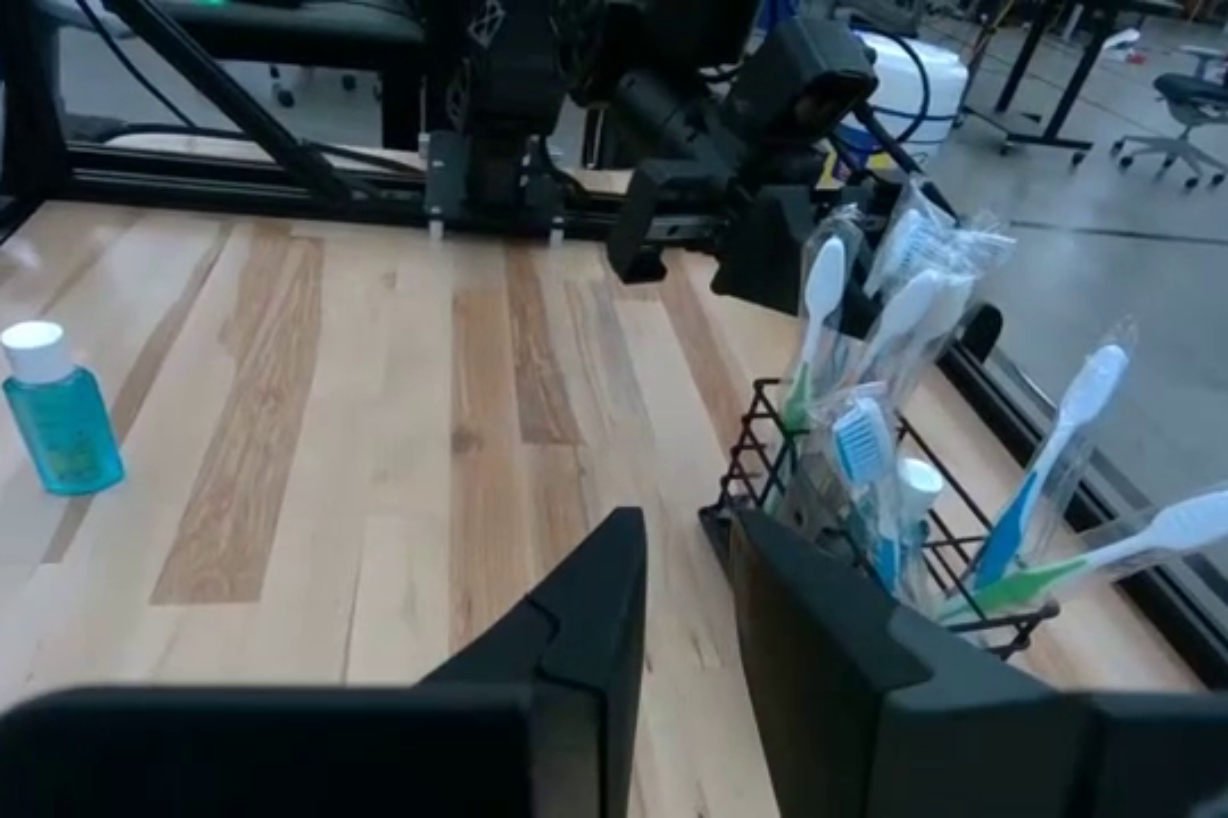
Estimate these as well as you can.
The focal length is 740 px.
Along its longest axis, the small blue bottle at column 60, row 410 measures 4 inches.
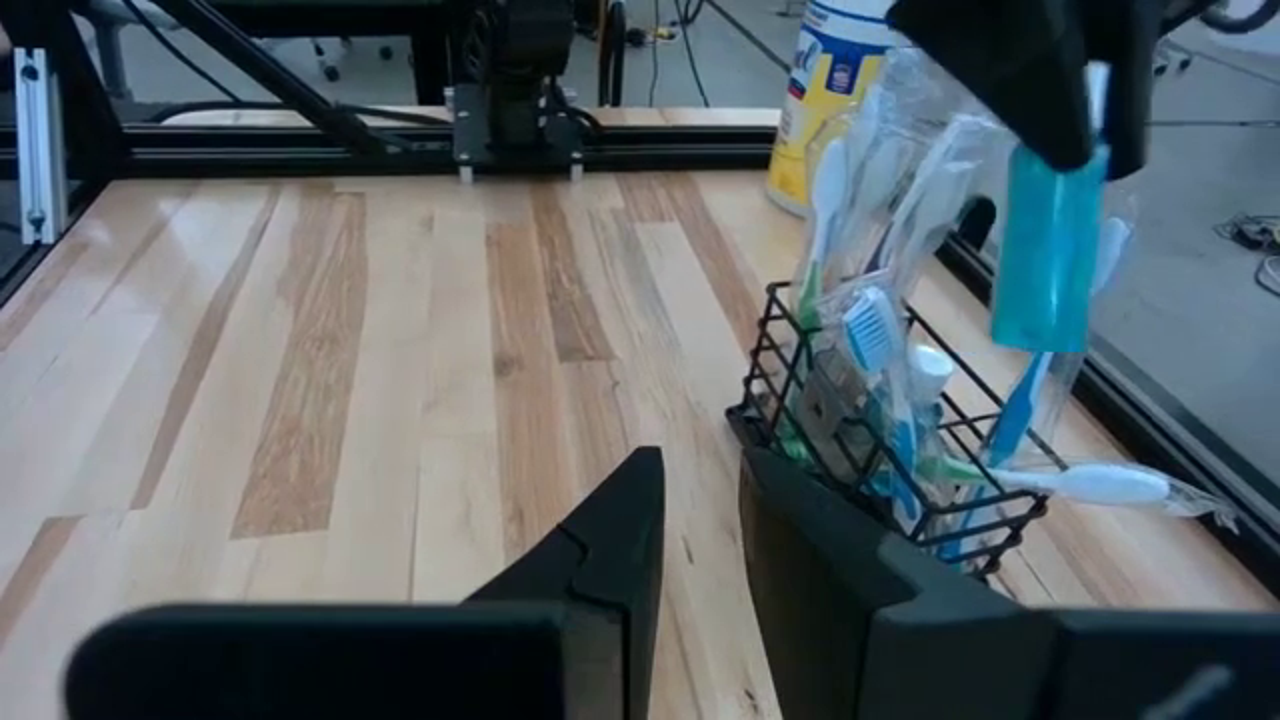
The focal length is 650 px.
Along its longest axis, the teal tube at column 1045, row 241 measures 2 inches.
